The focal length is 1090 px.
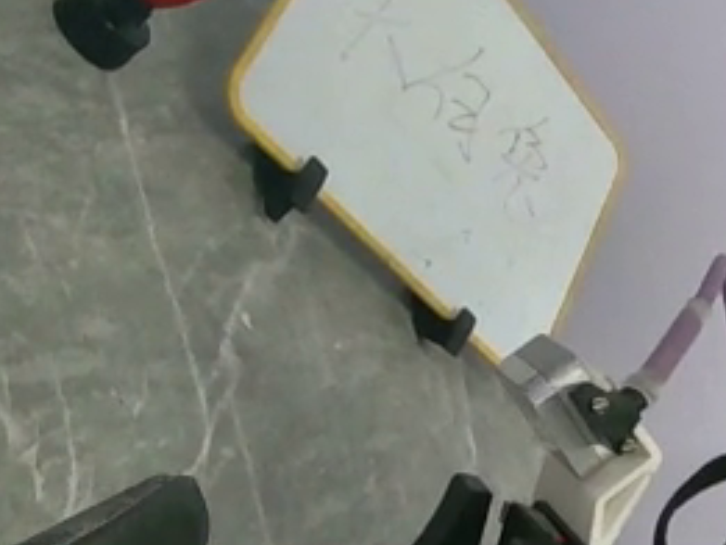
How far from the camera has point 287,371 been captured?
21.73 inches

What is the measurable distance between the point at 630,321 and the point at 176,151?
16.76 inches

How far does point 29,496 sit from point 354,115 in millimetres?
326

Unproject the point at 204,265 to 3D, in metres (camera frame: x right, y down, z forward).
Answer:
(-0.073, -0.002, 0.540)

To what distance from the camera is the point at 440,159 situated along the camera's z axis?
2.251 ft

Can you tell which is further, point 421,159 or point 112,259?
point 421,159

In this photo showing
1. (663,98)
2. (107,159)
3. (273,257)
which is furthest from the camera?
(663,98)

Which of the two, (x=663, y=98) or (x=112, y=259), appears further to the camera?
(x=663, y=98)

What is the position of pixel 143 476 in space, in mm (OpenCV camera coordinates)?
(-82, 78, 426)

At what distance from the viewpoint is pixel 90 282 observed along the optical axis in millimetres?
464

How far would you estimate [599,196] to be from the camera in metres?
0.795

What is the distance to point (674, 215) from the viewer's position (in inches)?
33.19

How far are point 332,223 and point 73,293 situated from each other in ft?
0.811

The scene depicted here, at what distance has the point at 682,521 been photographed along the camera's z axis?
826 mm

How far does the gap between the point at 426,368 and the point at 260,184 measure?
0.515 ft

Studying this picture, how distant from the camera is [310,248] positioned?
0.640m

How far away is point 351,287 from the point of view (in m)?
0.658

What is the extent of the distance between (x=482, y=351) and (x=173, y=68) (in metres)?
0.255

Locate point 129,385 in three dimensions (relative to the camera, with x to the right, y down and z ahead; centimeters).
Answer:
(-9.1, 4.5, 44.9)

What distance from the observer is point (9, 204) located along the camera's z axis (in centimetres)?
45.0

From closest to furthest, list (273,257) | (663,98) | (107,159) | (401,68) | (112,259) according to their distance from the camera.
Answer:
(112,259) → (107,159) → (273,257) → (401,68) → (663,98)

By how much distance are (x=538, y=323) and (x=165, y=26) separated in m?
0.303

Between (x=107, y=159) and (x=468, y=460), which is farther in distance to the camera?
(x=468, y=460)
